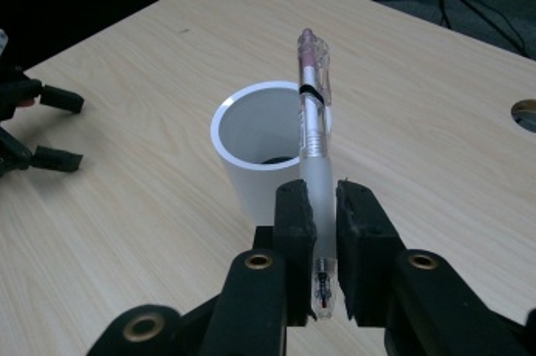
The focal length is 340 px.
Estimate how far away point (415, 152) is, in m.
0.33
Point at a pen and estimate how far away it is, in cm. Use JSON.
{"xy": [312, 47], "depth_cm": 16.9}
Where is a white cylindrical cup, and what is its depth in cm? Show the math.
Location: (256, 127)
Opposite edges: (254, 84), (254, 222)
Size in the image = 222 - 84 = 138 px
Real size ~ 11.2 cm
Depth = focal length * real size / size in the image = 340 * 11.2 / 138 = 27.6 cm
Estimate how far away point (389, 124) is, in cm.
35.2
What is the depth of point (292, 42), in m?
0.45
